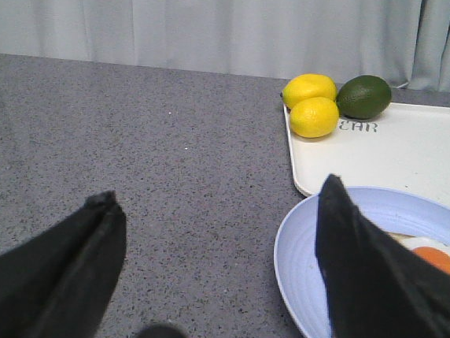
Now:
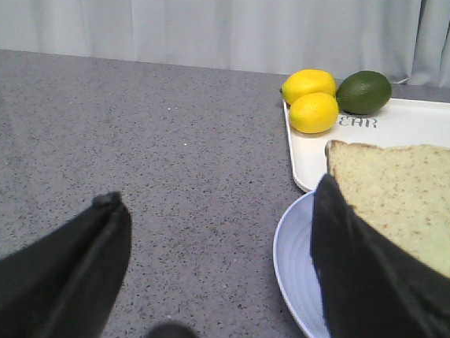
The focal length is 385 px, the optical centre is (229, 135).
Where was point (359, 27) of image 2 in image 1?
[359, 31]
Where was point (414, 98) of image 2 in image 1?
[414, 102]
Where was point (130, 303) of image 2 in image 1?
[131, 307]
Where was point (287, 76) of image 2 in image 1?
[287, 81]
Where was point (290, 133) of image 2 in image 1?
[291, 137]
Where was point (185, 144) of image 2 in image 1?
[186, 148]
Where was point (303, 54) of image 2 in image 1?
[303, 59]
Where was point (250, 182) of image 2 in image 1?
[251, 186]
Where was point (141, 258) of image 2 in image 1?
[142, 263]
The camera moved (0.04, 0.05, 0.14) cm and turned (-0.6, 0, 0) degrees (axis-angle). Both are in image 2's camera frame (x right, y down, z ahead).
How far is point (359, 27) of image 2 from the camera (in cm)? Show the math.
In image 1: (359, 31)
Lens distortion: small
Corrected for the turn = (359, 31) rotated by (0.6, 0, 0) degrees = (359, 27)
Shift in x = 359 − 359 = 0 px, too small to triangulate
Depth by eye ≈ 70.5 cm
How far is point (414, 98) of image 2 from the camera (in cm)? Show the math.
In image 1: (414, 102)
Lens distortion: small
Corrected for the turn = (414, 102) rotated by (0.6, 0, 0) degrees = (414, 98)
Shift in x = 414 − 414 = 0 px, too small to triangulate
Depth by eye ≈ 70.0 cm
